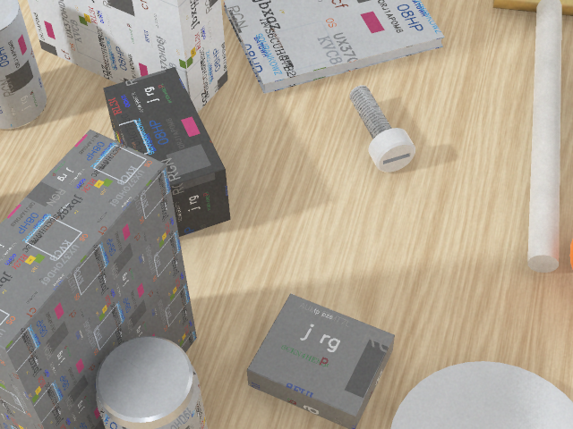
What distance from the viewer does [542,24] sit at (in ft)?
3.147

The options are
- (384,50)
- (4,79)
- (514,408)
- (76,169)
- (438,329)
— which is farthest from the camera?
(384,50)

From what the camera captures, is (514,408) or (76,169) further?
(514,408)

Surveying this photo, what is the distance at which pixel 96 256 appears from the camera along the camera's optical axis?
1.892 feet

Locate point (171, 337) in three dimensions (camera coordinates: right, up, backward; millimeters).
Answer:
(-86, -92, -729)

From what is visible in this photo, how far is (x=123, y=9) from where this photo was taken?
858mm

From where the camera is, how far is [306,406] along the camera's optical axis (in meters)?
0.730

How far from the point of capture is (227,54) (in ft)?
3.195

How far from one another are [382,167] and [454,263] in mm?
110

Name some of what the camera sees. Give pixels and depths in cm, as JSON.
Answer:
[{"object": "bolt", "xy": [385, 139], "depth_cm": 85.3}, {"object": "box", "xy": [320, 361], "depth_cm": 73.3}]

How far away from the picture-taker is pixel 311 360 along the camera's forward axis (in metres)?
0.733

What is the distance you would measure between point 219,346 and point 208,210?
0.120m

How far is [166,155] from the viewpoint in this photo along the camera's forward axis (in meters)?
0.801

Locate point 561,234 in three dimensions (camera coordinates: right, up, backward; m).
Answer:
(0.234, -0.017, -0.832)

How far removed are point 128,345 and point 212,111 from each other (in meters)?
0.350

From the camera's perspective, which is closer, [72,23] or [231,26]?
[72,23]

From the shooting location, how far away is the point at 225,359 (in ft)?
2.508

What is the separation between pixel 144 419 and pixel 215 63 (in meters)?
0.413
